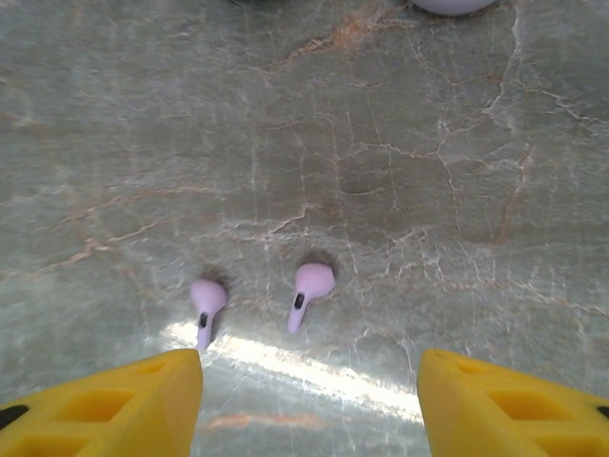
How far back from the lens is the purple earbud at (206, 297)? Roughly is fine.
Answer:
The range from the camera to the purple earbud at (206, 297) is 158 millimetres.
distance camera the point at (549, 247)
Roughly is fine.
Answer:
The point at (549, 247) is at a depth of 144 millimetres.
The point at (555, 61) further away than the point at (249, 408)? (Y/N)
Answer:
N
Between the point at (120, 337) and the point at (427, 283), which is nearer the lens?
Answer:
Between the point at (427, 283) and the point at (120, 337), the lens is nearest to the point at (427, 283).
I'd like the distance from the camera to the point at (185, 37). Roughly is fine.
Answer:
The point at (185, 37) appears at a camera distance of 159 millimetres.
Compute the norm of the vector from the point at (427, 283) to the purple earbud at (206, 297). Roughly is fine.
Answer:
In the real scene, the point at (427, 283) and the purple earbud at (206, 297) are separated by 93 millimetres, point to point.
